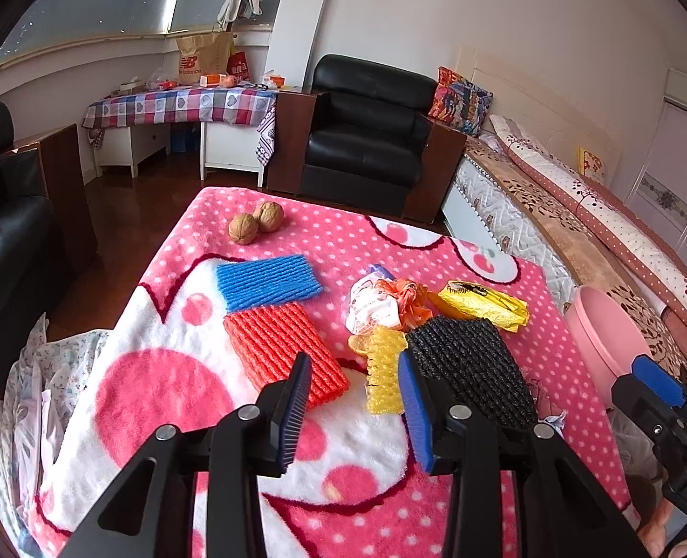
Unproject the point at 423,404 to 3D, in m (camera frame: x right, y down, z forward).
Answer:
(0.024, 0.038, 0.079)

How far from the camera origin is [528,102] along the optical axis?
1.41 metres

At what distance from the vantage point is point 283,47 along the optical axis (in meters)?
1.36

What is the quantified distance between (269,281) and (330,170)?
1.17 m

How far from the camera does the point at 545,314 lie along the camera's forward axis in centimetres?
31.7

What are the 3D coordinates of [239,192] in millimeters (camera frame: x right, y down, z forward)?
(-136, -113, 345)

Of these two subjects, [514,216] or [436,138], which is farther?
[436,138]

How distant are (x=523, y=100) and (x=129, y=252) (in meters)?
2.44

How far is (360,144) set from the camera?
125.4 cm

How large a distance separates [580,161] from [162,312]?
2.59 meters

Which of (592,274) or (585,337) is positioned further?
(592,274)

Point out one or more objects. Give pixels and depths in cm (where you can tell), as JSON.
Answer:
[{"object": "red foam net", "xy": [283, 351]}, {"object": "yellow wrapper", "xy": [484, 304], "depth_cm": 24.9}, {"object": "black armchair", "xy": [367, 132], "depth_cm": 140.0}, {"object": "pink dotted blanket", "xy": [176, 397], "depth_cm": 16.1}, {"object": "orange-white wrapper", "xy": [381, 304], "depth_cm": 20.2}, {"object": "black sofa", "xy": [9, 239]}]

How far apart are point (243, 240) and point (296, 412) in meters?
0.24

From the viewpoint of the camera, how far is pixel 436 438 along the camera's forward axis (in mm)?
67

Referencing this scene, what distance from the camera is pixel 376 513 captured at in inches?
5.17

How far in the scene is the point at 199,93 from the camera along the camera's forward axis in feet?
3.50

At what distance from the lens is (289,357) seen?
0.18 meters

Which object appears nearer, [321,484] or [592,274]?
[321,484]
